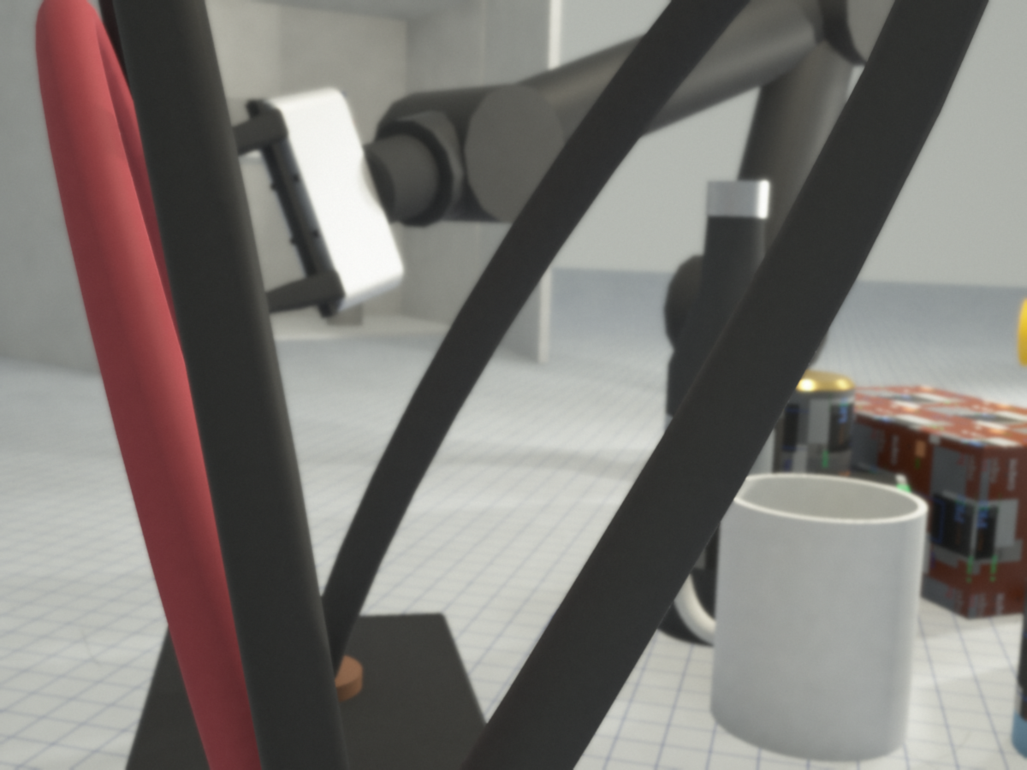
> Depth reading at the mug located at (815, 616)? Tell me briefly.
Around 44.3 cm.
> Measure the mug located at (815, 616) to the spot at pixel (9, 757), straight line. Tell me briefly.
About 31.4 cm apart.
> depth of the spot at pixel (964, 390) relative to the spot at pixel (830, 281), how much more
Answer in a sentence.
It's 139.2 cm farther away.
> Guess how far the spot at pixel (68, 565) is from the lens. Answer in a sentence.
That's 66.5 cm.
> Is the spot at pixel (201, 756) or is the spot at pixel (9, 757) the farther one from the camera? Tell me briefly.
Farther: the spot at pixel (9, 757)
